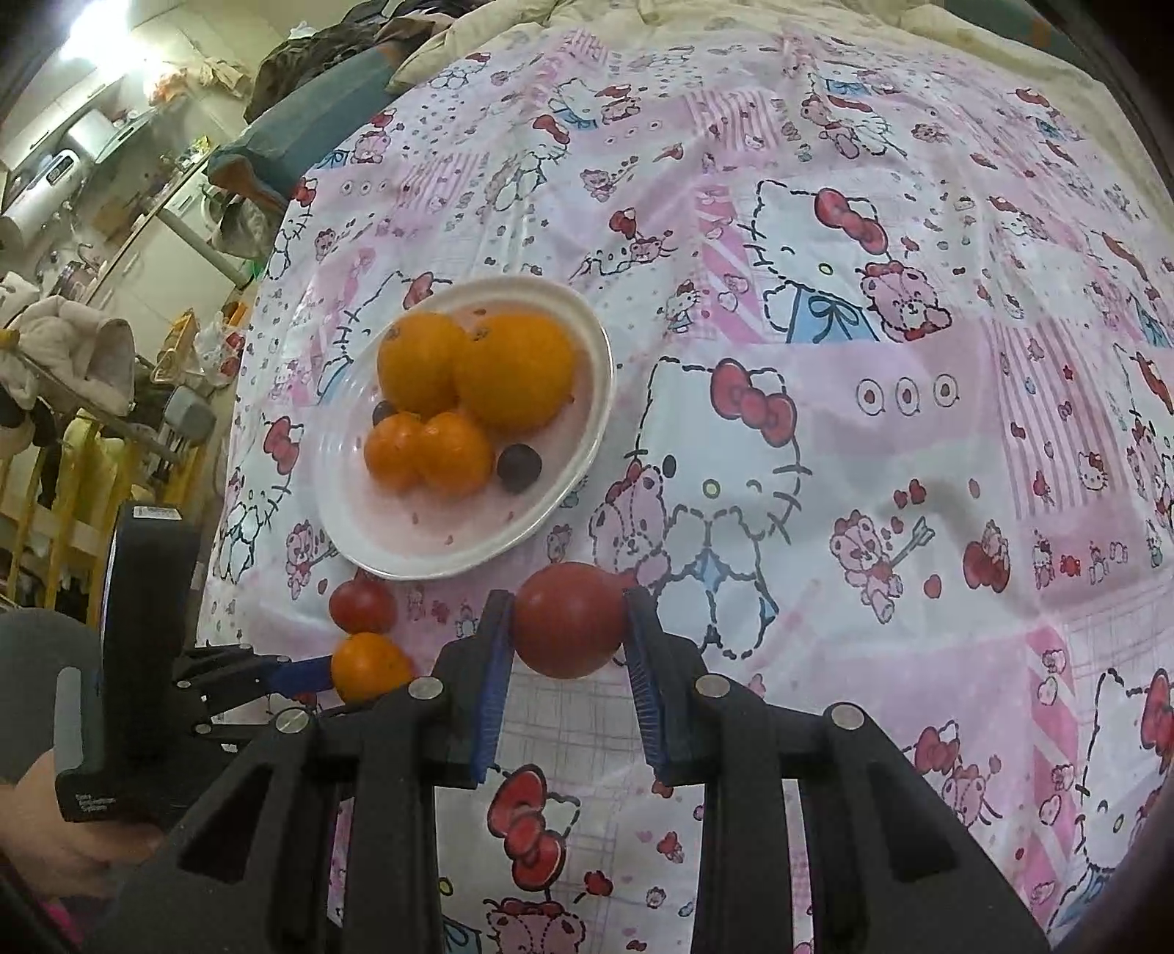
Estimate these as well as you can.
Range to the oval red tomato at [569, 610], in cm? 11.2 centimeters
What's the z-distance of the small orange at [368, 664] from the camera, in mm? 189 millimeters
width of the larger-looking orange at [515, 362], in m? 0.060 meters
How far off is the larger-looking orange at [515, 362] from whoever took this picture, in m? 0.208 meters
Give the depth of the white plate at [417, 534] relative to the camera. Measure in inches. 9.5 inches
